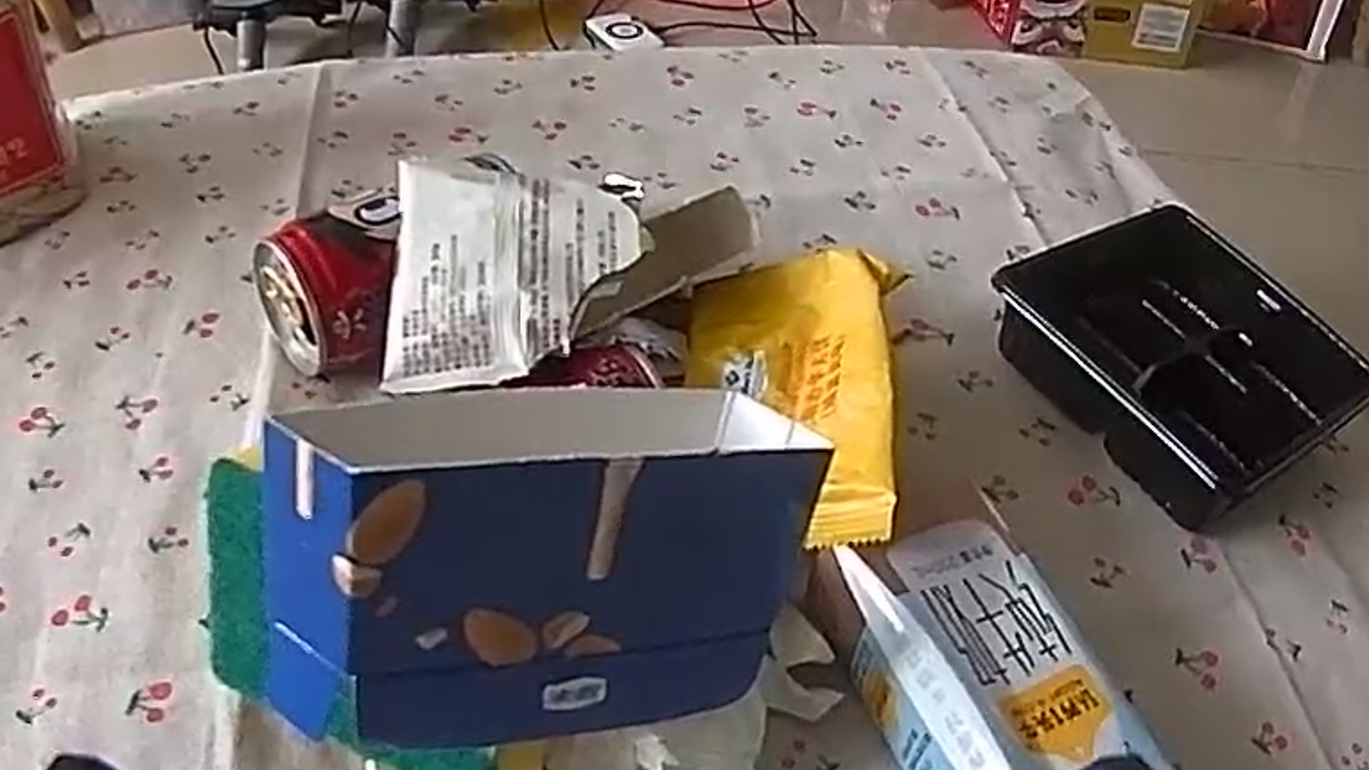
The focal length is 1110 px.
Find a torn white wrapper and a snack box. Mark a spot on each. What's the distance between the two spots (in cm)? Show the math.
Torn white wrapper: at (496, 271), depth ≈ 31.3 cm
Snack box: at (506, 564), depth ≈ 19.5 cm
Gap across the image ≈ 7.3 cm
Depth gap = 31.3 - 19.5 = 11.8 cm
Distance = √(gap across the image² + depth gap²) = √(7.3² + 11.8²) = 13.9 cm
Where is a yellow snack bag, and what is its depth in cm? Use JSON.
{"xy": [795, 336], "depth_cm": 33.3}
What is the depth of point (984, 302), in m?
0.395
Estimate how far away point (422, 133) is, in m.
0.467
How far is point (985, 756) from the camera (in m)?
0.231
